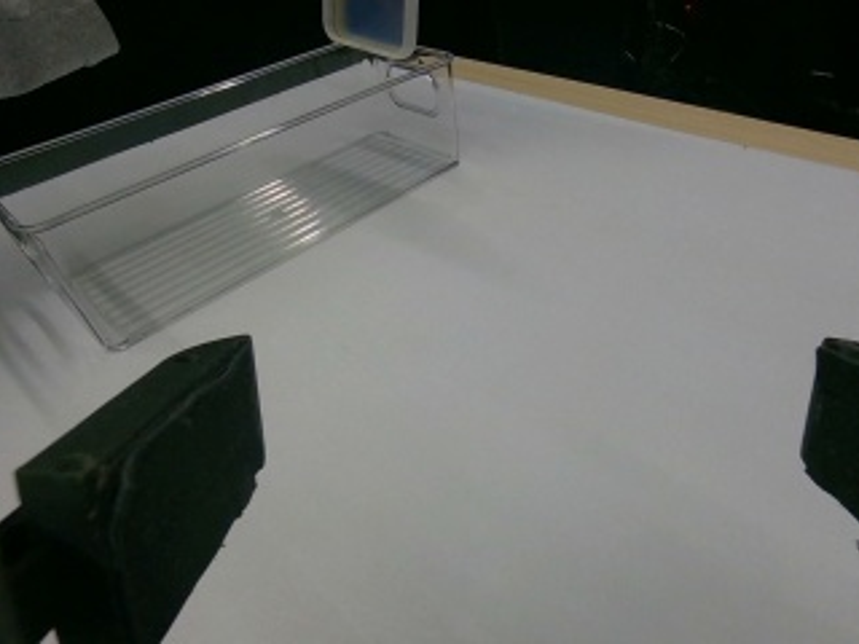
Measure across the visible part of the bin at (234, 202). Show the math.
True size ≈ 25.3 cm
Opposite edges: (34, 262), (453, 104)
Size in the image = √((453 - 34)² + (262 - 104)²) = 448 px
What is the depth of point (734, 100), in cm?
177.6
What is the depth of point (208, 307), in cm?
30.9
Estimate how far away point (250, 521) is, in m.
0.211
